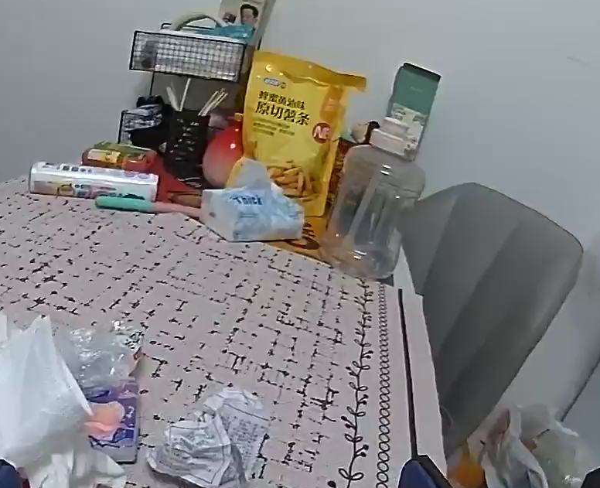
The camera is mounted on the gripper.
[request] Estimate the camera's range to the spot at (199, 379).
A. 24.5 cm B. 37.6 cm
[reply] B. 37.6 cm
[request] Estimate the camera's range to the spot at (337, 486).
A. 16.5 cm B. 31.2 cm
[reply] B. 31.2 cm
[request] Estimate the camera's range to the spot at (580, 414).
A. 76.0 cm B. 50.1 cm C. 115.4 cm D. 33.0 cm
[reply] C. 115.4 cm
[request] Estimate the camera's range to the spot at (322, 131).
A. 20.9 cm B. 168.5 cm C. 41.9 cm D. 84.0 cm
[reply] D. 84.0 cm
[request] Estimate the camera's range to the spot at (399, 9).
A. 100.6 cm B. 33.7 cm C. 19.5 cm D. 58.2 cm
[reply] A. 100.6 cm
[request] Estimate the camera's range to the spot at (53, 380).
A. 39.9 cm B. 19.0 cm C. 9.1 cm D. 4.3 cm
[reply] B. 19.0 cm
